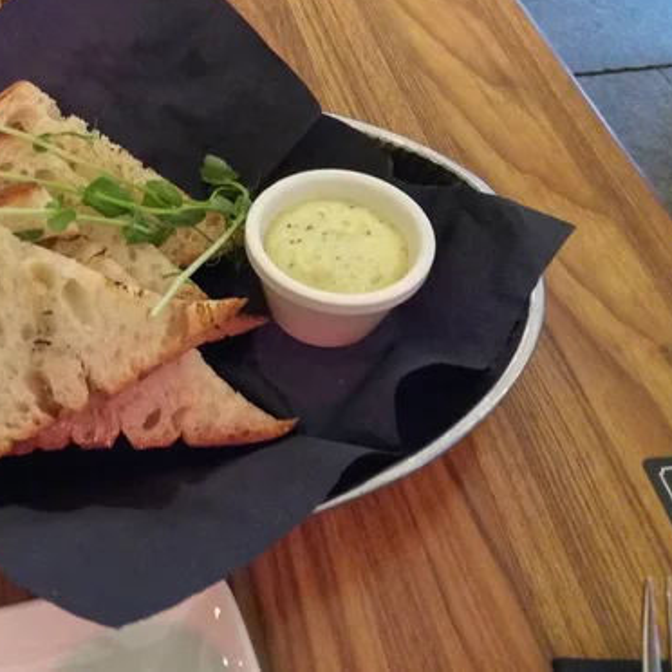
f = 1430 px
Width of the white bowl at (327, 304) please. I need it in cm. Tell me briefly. The white bowl at (327, 304): about 6.1 centimetres.
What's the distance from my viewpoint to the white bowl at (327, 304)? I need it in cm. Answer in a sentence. It's about 46.3 centimetres away.
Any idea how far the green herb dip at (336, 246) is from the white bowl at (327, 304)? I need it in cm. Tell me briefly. About 3.6 centimetres apart.
